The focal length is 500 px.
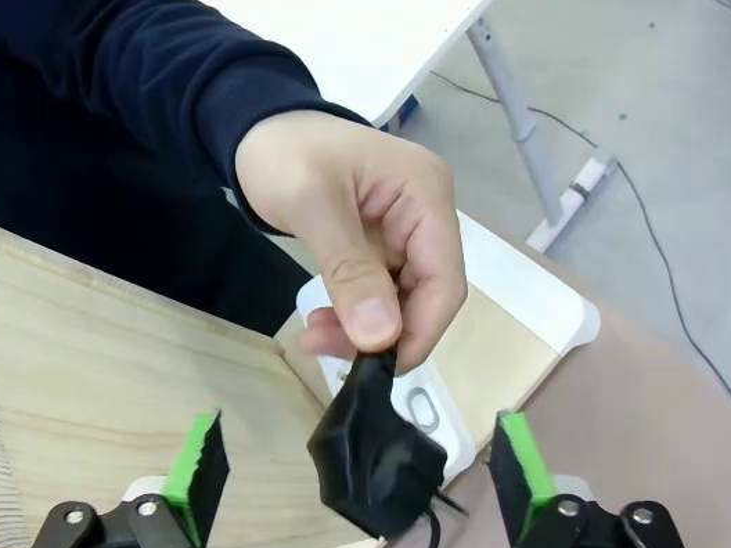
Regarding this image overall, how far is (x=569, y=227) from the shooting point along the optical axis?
1.331 metres

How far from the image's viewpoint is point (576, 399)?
1.149 ft

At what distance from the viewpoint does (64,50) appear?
28.3 cm

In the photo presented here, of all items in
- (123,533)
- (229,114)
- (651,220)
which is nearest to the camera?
(123,533)

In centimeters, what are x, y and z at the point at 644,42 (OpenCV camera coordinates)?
(96.1, -79.2, 140.4)

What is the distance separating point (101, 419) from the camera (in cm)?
18.0

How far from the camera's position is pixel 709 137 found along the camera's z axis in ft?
3.917

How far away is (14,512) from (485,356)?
299 millimetres

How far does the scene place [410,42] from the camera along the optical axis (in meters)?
0.609

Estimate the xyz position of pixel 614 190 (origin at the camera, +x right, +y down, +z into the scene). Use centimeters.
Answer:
(70.9, -24.0, 130.0)

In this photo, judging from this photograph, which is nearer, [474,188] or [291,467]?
[291,467]

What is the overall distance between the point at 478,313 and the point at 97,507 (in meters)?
0.281

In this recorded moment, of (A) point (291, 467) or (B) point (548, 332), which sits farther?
(B) point (548, 332)

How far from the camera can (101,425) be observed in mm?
177

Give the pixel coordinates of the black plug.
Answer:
(373,449)

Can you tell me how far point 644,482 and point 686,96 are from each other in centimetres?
143.8

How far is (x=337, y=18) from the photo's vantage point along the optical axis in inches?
27.65

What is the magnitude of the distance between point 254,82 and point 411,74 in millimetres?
416
